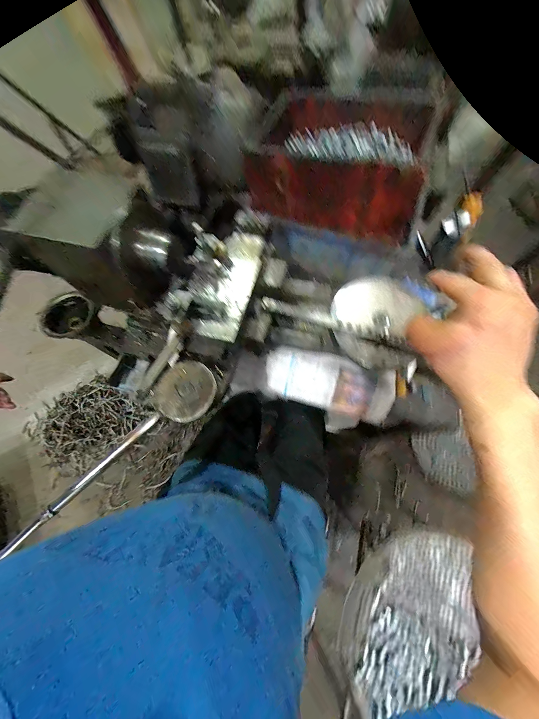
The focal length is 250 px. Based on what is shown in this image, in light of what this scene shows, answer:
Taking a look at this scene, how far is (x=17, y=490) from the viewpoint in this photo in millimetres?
1199

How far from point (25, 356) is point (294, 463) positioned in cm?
131.9

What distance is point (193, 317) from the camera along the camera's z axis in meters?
0.410

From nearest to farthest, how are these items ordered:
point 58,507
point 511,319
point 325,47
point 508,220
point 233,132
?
point 511,319 → point 58,507 → point 233,132 → point 325,47 → point 508,220

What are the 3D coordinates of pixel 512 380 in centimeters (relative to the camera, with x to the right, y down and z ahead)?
(18.6, 1.6, 18.8)

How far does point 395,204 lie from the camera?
1.589 ft

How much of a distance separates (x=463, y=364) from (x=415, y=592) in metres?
0.543

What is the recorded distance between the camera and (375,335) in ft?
1.485

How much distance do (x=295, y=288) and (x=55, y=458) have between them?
146.3 cm

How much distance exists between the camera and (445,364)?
0.201m

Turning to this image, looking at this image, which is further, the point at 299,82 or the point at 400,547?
the point at 299,82

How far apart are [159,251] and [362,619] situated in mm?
783

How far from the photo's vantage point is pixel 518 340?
18.9 cm

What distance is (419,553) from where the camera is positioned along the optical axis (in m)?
0.495

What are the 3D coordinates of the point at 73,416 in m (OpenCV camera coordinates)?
(-0.944, 0.273, 1.190)

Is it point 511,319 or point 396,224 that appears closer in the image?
point 511,319

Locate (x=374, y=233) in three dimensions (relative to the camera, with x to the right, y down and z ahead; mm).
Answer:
(230, -276, 541)

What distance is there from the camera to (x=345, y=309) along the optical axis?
48.2 cm

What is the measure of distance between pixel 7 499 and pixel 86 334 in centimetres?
119.6

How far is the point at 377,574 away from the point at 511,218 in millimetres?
1577

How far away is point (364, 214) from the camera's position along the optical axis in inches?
19.96

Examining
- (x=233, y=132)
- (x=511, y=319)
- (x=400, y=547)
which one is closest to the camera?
(x=511, y=319)

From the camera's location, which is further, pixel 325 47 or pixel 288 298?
pixel 325 47
